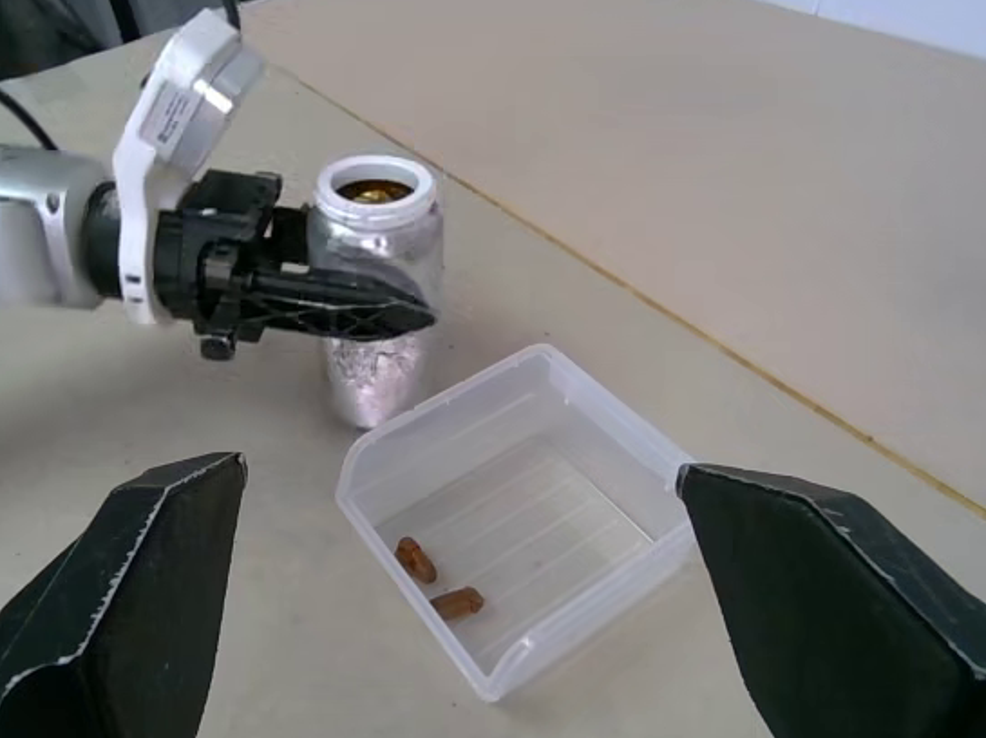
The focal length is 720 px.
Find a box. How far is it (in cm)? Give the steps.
Pixel: (529, 482)
Opposite edges: (402, 590), (637, 418)
Size in the image = √((637 - 402)² + (590 - 418)²) = 291 px
Real size ≈ 11.0 cm
Depth = focal length · real size / size in the image = 720 · 11.0 / 291 = 27.2 cm
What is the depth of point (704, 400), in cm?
31.9
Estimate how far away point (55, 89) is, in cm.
60.7
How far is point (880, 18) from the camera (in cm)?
57.1
